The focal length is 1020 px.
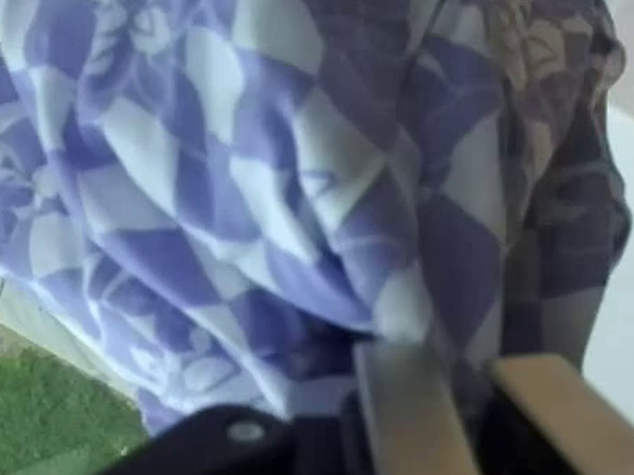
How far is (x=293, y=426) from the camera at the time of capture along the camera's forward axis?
123 mm

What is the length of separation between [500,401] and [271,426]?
33mm

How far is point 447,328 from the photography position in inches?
5.44

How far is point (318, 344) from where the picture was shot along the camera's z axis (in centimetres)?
14.2

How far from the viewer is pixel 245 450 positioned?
0.11m

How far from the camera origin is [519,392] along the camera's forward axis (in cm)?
13.2

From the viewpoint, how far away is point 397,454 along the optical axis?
10.8 centimetres

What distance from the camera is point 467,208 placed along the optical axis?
140mm

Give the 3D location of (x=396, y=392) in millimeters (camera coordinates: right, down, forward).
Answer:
(9, 18, 120)

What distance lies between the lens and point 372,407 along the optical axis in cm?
12.1

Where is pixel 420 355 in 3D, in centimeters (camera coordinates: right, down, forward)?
(1.3, 1.5, 13.0)

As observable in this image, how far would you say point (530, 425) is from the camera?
12.7cm

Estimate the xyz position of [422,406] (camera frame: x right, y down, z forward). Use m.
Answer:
(0.012, 0.019, 0.118)
